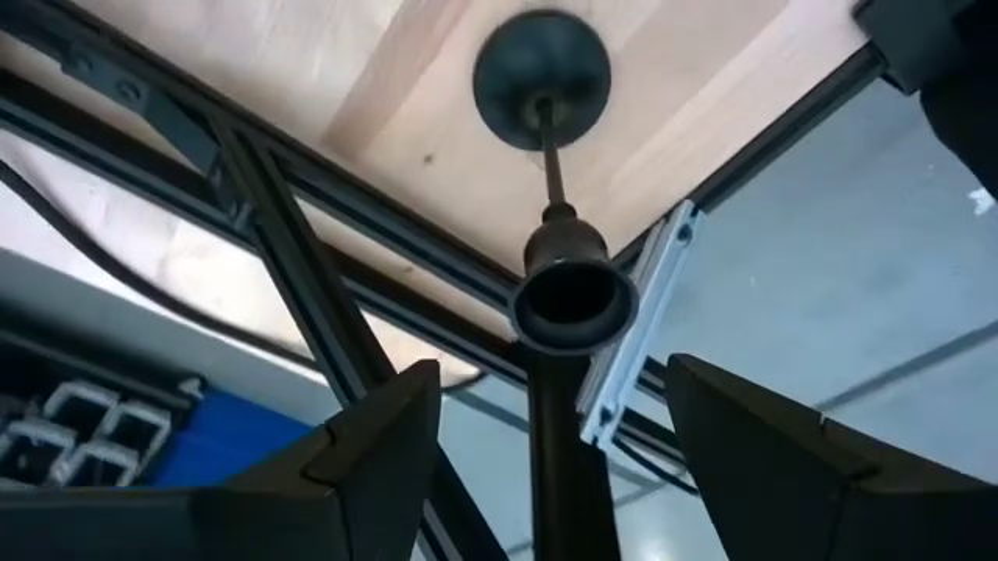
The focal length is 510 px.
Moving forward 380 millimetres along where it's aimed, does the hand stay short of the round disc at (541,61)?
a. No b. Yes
a
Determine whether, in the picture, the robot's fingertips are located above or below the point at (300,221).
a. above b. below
b
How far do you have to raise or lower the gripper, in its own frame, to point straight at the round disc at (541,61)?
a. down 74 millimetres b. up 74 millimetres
b
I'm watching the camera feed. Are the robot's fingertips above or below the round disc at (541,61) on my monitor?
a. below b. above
a
